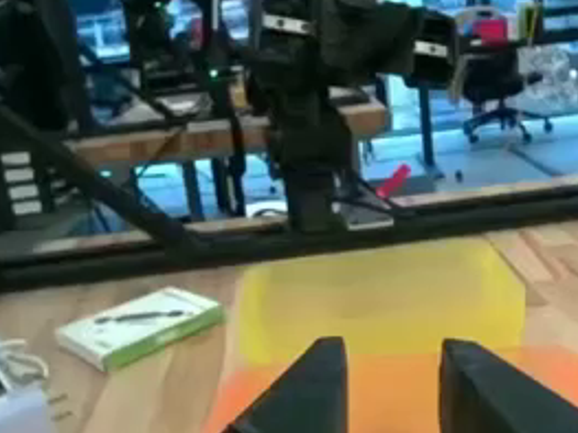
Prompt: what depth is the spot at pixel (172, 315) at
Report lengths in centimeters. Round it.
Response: The camera is 62 centimeters from the spot at pixel (172, 315).

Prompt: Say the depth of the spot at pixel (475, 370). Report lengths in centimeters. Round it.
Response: About 9 centimeters.

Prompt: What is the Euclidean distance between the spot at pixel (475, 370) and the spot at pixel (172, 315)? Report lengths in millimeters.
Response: roughly 548 millimeters

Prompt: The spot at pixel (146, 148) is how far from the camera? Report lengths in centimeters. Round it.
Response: 185 centimeters.

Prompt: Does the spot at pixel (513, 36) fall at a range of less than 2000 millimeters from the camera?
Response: no

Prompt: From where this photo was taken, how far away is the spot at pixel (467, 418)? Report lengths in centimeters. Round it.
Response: Around 9 centimeters.

